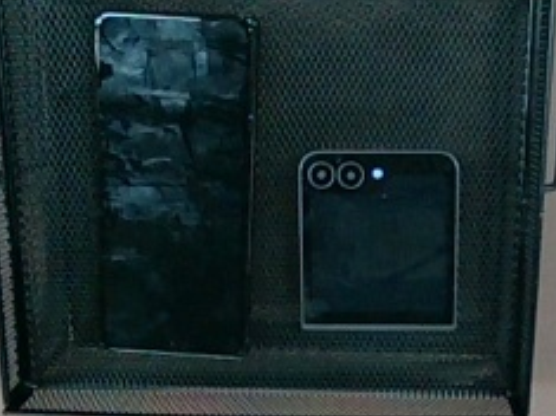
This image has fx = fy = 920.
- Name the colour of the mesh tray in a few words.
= Black or dark grey
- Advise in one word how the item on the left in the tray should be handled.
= Gently
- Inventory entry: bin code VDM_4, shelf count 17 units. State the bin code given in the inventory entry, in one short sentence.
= The bin code is VDM_4.
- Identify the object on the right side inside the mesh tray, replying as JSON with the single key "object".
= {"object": "folded flip phone"}
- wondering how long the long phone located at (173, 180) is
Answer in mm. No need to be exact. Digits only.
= 152
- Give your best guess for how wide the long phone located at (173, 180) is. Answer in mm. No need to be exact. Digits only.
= 67
